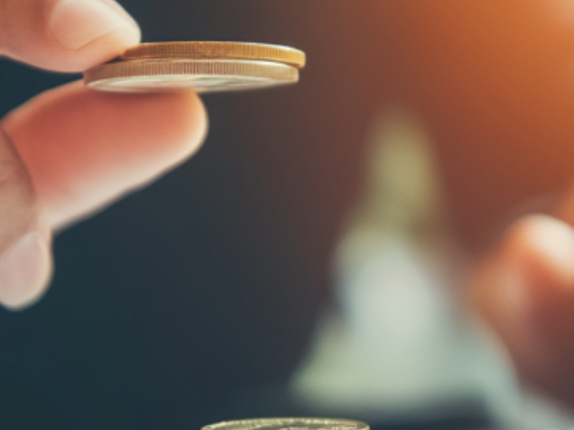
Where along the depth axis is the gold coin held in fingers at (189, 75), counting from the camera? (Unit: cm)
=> Approximately 20.3 centimetres.
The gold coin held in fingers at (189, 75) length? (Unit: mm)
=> Approximately 28 millimetres.
